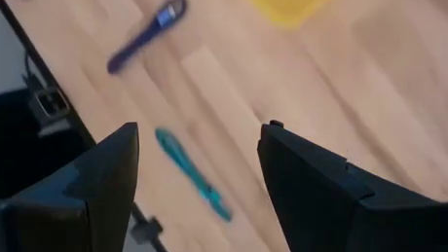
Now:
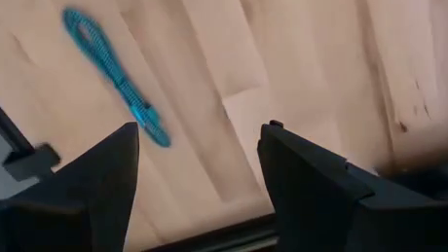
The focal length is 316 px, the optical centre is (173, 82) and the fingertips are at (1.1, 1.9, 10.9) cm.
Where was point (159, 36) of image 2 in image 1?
[209, 142]
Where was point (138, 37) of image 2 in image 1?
[198, 143]
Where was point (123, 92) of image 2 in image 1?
[193, 179]
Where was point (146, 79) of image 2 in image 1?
[206, 169]
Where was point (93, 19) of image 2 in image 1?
[170, 134]
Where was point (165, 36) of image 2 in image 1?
[213, 141]
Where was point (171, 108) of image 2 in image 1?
[228, 190]
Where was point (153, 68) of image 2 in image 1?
[210, 162]
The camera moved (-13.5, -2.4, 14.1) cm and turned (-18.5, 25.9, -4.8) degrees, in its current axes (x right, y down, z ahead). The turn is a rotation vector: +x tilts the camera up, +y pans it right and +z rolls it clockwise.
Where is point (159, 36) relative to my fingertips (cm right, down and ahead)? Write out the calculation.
In image 1: (209, 142)
Lens distortion: small
Without the rotation = (209, 142) rotated by (18.5, -25.9, 4.8) degrees = (60, 34)
Disparity in x = 60 - 159 = -99 px
Pixels from centre = 60 - 173 = -113 px
Depth = (focal length * move right - pixels from centre * move ahead) / disparity = (316 * (-13.5) - (-113) * 14.1) / (-99) = (-4266 - (-1593.3)) / (-99) = -2672.7 / (-99) = 27.0 cm
Right of the camera = (x - centre x) * depth / focal length = (159 - 173) * 27.0 / 316 = -1.2 cm
Down from the camera = (y - centre y) * depth / focal length = (36 - 82) * 27.0 / 316 = -3.9 cm
Offset = (right, down, depth) - fingertips = (-1.2, -3.9, 27.0) - (1.1, 1.9, 10.9) = (-2.3, -5.8, 16.1) cm
Between the fingers? no
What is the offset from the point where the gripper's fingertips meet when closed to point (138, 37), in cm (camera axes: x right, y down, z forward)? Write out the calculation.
In image 1: (198, 143)
Lens distortion: small
Without the rotation = (198, 143) rotated by (18.5, -25.9, 4.8) degrees = (47, 34)
Disparity in x = 47 - 138 = -91 px
Pixels from centre = 47 - 173 = -126 px
Depth = (focal length * move right - pixels from centre * move ahead) / disparity = (316 * (-13.5) - (-126) * 14.1) / (-91) = (-4266 - (-1776.6)) / (-91) = -2489.4 / (-91) = 27.4 cm
Right of the camera = (x - centre x) * depth / focal length = (138 - 173) * 27.4 / 316 = -3.0 cm
Down from the camera = (y - centre y) * depth / focal length = (37 - 82) * 27.4 / 316 = -3.9 cm
Offset = (right, down, depth) - fingertips = (-3.0, -3.9, 27.4) - (1.1, 1.9, 10.9) = (-4.1, -5.8, 16.5) cm
Between the fingers? no
